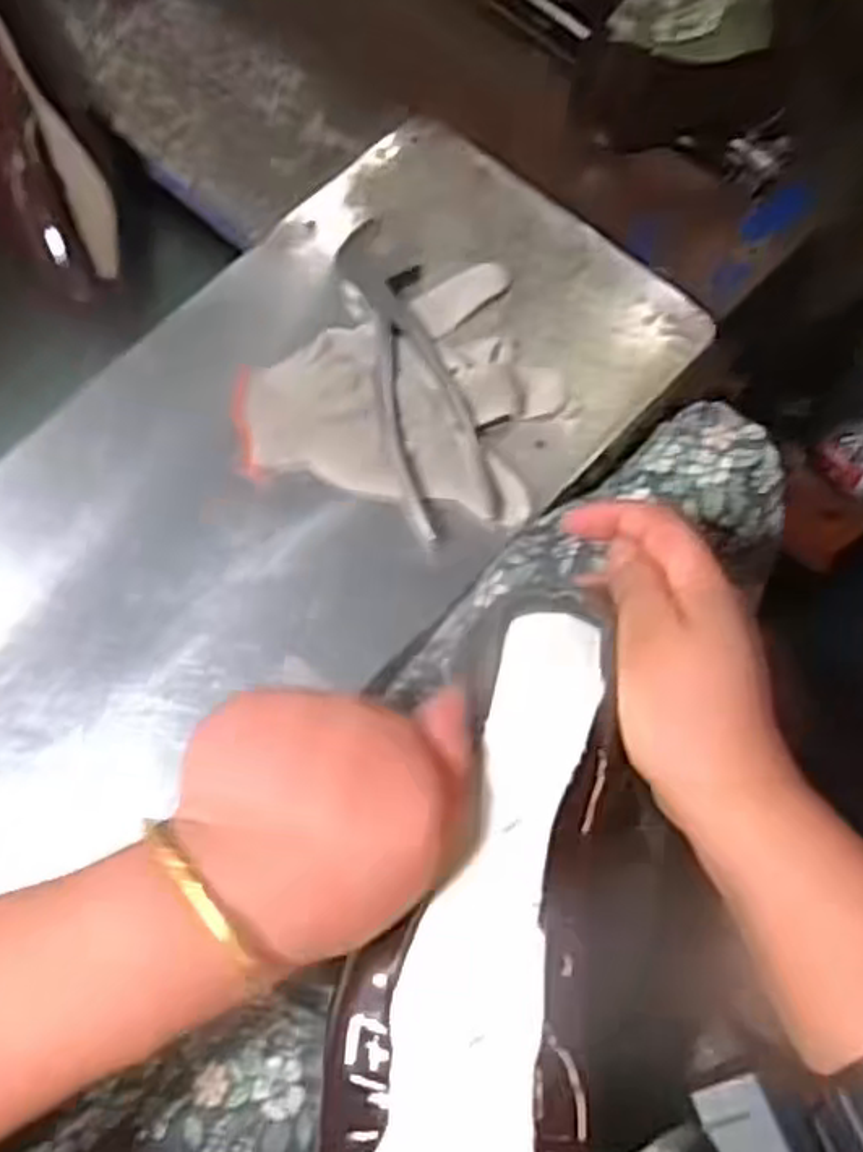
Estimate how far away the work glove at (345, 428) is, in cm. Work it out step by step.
Endpoints: (237, 395), (566, 395)
Real size ~ 17.3 cm
Size in pixels = 566 - 237 = 329 px
Focal length ~ 1010 px
Depth = focal length * real size / size in pixels = 1010 * 17.3 / 329 = 53.1 cm
